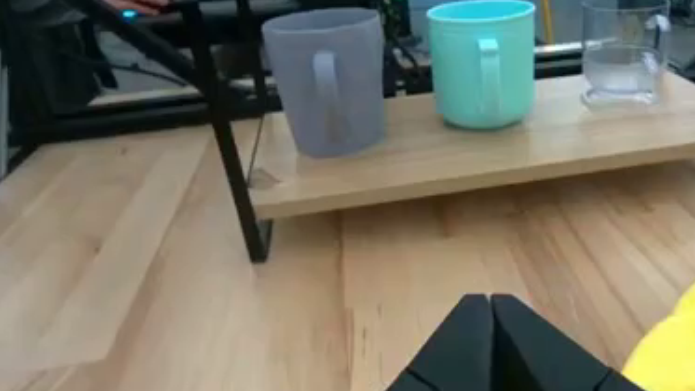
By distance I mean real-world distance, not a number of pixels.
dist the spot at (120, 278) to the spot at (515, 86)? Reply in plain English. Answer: The straight-line distance between the spot at (120, 278) and the spot at (515, 86) is 32.1 cm.
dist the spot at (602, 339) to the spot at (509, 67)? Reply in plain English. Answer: The straight-line distance between the spot at (602, 339) and the spot at (509, 67) is 22.3 cm.
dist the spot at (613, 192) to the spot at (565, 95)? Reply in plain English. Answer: The straight-line distance between the spot at (613, 192) and the spot at (565, 95) is 12.8 cm.
